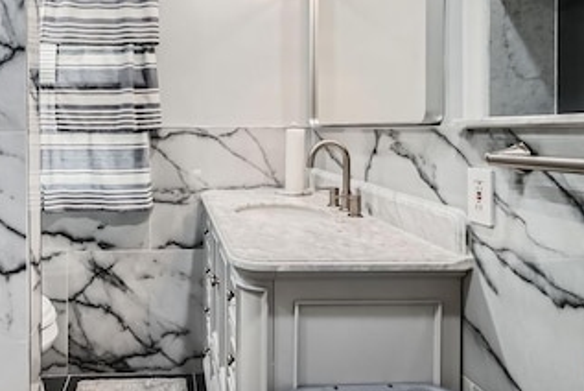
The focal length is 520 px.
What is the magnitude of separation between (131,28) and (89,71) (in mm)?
287

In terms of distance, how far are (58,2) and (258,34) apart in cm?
101

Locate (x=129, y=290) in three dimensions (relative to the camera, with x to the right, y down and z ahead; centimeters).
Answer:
(-81, 47, 252)

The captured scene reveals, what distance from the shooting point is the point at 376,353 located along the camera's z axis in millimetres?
1375

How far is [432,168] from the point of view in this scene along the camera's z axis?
62.8 inches

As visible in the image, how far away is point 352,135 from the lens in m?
2.20

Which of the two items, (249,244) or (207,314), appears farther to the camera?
(207,314)

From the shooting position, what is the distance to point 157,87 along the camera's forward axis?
7.76ft

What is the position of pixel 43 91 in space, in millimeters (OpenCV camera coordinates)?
(-1192, -493, 2257)

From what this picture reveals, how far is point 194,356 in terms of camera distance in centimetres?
264

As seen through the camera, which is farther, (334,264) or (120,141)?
(120,141)

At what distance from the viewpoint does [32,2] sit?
1.26m

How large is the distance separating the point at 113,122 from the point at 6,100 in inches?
43.4

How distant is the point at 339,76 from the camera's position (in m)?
2.22

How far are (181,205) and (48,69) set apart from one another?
3.06ft

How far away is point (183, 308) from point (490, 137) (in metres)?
1.79

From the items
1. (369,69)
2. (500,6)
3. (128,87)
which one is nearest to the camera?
(500,6)

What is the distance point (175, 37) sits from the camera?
8.01 feet

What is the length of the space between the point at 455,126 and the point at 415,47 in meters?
0.35

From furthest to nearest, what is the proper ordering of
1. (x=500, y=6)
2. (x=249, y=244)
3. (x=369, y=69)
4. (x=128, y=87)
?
(x=128, y=87) → (x=369, y=69) → (x=249, y=244) → (x=500, y=6)

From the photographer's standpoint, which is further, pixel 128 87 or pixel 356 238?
pixel 128 87

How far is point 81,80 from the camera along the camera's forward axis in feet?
7.41

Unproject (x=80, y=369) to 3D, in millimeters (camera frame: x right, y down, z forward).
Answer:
(-1049, 851, 2508)
